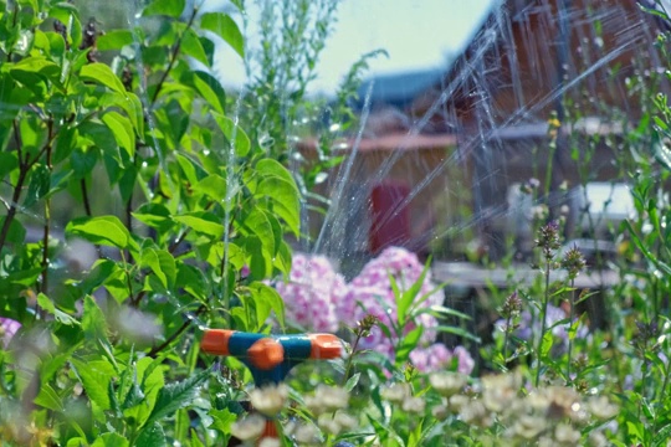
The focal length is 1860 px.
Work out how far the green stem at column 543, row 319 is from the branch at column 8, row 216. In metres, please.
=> 0.68 m
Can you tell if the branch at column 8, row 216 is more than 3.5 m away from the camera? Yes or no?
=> no
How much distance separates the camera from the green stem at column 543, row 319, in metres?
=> 2.11 m
